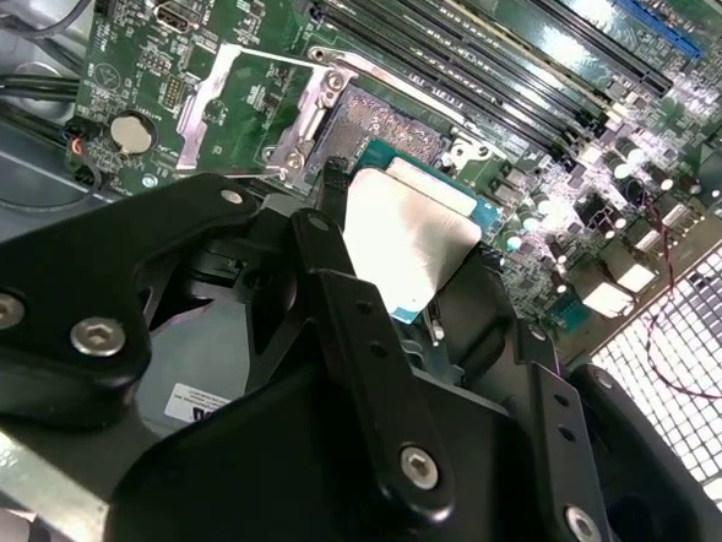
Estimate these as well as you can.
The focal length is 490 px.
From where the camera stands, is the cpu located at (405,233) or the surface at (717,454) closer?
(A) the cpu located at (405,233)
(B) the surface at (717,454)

A

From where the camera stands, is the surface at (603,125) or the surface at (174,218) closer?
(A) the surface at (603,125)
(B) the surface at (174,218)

B

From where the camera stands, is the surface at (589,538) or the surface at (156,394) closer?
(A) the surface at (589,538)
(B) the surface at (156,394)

A

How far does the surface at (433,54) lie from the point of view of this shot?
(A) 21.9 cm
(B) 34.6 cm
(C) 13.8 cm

A

